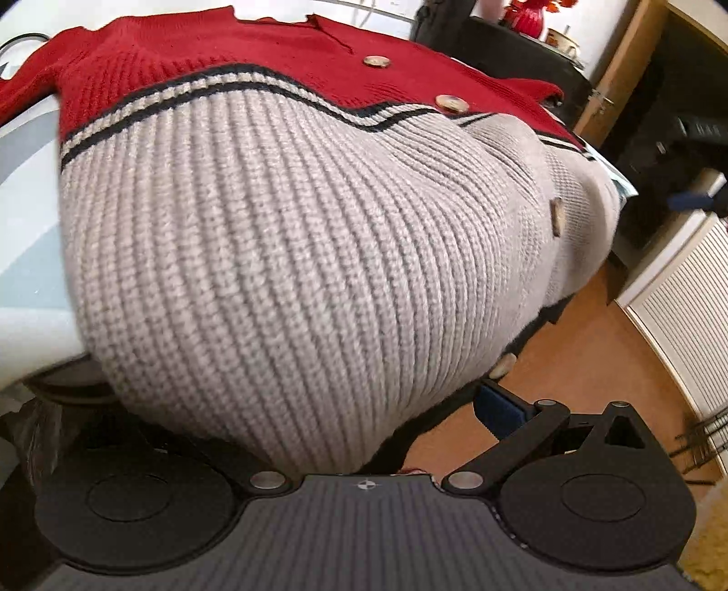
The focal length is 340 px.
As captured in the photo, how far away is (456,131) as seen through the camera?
136 mm

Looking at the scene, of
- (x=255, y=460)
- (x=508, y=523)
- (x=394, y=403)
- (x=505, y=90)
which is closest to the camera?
(x=508, y=523)

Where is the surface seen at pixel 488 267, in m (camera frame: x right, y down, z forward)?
(0.036, -0.008, 0.096)

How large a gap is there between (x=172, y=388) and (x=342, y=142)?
77 millimetres

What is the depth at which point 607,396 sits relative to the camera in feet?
3.75

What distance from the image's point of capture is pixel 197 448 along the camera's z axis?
0.07 metres

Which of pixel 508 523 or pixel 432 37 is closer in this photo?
pixel 508 523

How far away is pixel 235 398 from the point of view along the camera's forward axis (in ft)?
0.22

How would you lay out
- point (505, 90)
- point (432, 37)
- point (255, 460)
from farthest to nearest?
point (432, 37), point (505, 90), point (255, 460)

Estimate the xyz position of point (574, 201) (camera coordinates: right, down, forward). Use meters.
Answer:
(0.136, -0.062, 0.184)

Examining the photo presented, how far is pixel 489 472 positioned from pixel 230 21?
0.49m

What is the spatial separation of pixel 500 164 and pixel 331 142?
0.09m

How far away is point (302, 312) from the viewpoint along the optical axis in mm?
67

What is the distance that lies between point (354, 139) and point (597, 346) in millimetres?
1682

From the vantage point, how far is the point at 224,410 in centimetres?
6.6

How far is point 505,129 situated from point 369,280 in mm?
149

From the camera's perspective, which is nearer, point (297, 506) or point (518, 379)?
point (297, 506)

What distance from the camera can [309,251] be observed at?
0.07 m

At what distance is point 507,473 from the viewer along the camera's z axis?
0.06 meters

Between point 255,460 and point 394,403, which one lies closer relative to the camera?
point 255,460

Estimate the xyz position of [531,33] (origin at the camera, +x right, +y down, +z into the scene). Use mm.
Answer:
(430, -682, 594)

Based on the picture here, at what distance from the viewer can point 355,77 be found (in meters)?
0.19

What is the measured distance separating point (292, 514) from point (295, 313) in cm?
3.9
